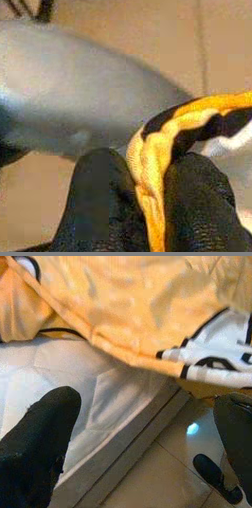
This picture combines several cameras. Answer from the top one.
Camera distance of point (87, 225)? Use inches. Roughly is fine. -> Somewhere near 3 in.
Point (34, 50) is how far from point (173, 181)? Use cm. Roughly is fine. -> The distance is about 21 cm.
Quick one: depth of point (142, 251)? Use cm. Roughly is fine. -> The camera is 7 cm from point (142, 251).
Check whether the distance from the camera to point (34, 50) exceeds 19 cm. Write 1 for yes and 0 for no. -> 1
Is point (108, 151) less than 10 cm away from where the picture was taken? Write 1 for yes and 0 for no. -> 1
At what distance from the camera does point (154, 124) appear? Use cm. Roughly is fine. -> Approximately 9 cm.
